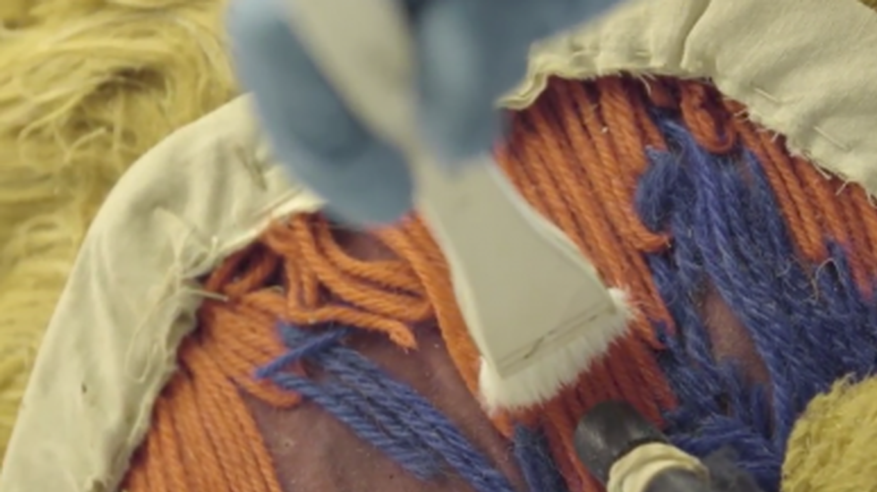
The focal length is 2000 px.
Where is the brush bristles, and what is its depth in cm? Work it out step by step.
Location: (556, 363)
Edge pixels: (486, 409), (631, 314)
Size in the image = √((631 - 486)² + (409 - 314)²) = 173 px
True size ≈ 5.0 cm
Depth = focal length × true size / size in the image = 2000 × 5.0 / 173 = 57.8 cm
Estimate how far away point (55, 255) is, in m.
0.70
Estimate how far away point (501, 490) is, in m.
0.59
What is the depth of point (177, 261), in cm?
64.3
